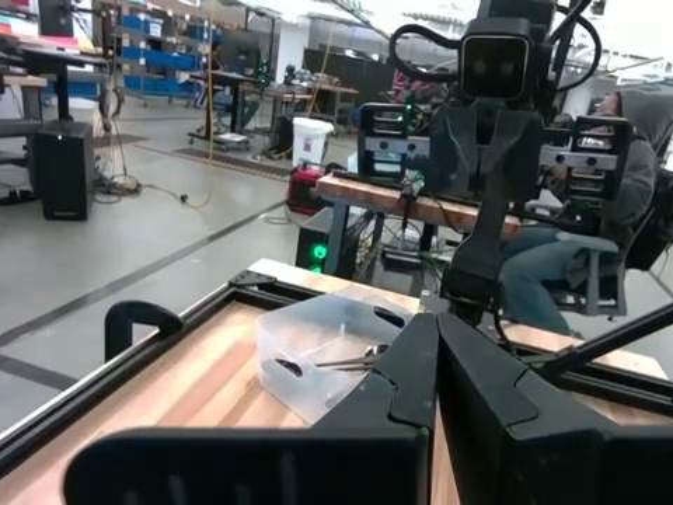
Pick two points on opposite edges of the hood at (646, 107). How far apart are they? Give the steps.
Physical size ≈ 16.6 cm
Edges: (643, 136), (649, 91)
Size in the image = √((649 − 643)² + (136 − 91)²) = 45 px
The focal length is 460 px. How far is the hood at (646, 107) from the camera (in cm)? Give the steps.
Depth = focal length × physical size / size in the image = 460 × 16.6 / 45 = 169.7 cm
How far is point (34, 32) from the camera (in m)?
3.42
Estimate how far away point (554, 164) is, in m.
0.31
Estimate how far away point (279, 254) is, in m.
3.15
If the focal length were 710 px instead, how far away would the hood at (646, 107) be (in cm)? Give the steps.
Depth = focal length × physical size / size in the image = 710 × 16.6 / 45 = 261.9 cm
